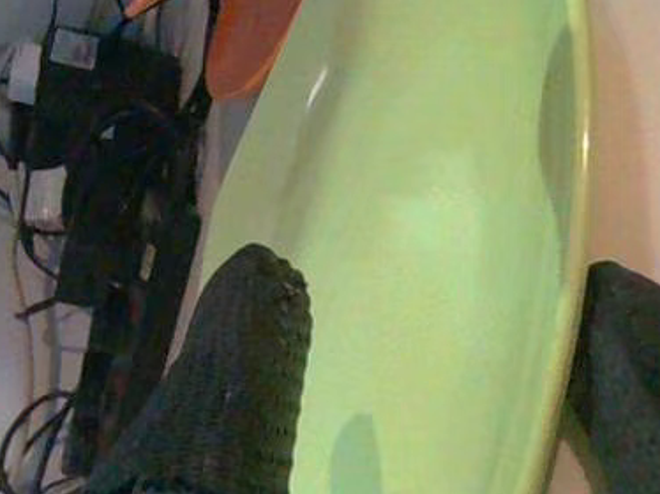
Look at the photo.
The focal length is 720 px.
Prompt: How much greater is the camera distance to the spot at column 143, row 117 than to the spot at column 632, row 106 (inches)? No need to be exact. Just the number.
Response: 15

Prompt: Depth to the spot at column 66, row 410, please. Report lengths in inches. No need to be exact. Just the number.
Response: 22

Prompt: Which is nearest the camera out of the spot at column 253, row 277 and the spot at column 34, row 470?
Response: spot at column 253, row 277

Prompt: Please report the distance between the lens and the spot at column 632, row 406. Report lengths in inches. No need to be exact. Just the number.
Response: 3

